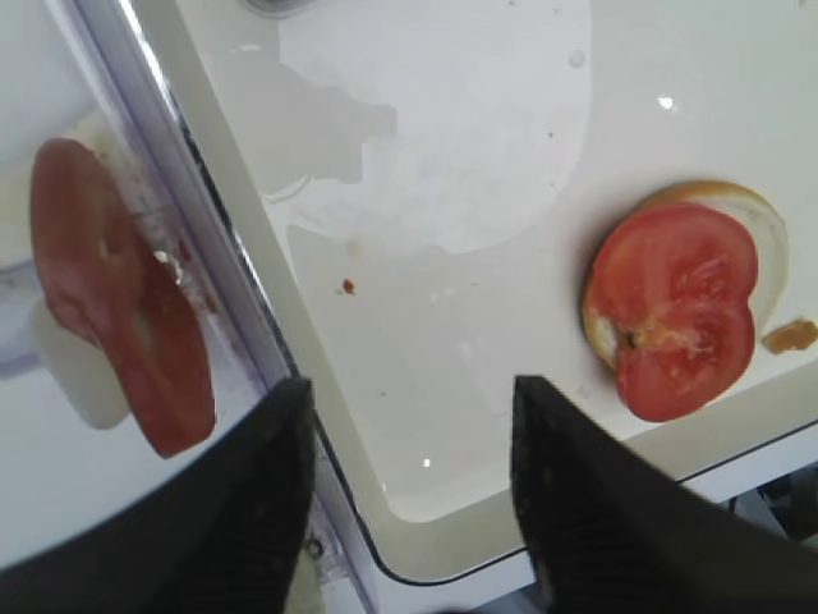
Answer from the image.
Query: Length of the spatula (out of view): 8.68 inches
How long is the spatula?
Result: 8.68 inches
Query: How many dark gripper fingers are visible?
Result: Two dark gripper fingers are visible.
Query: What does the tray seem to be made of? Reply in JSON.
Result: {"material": "plastic"}
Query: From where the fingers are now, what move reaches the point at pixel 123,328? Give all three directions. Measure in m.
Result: 0.070 metres left, 0.003 metres up, 0.036 metres forward
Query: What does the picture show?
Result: A gripper's two dark fingers reach over a pale tray holding a round, bread-like piece topped with red tomato, with a reddish-brown object lying outside the tray on the left.
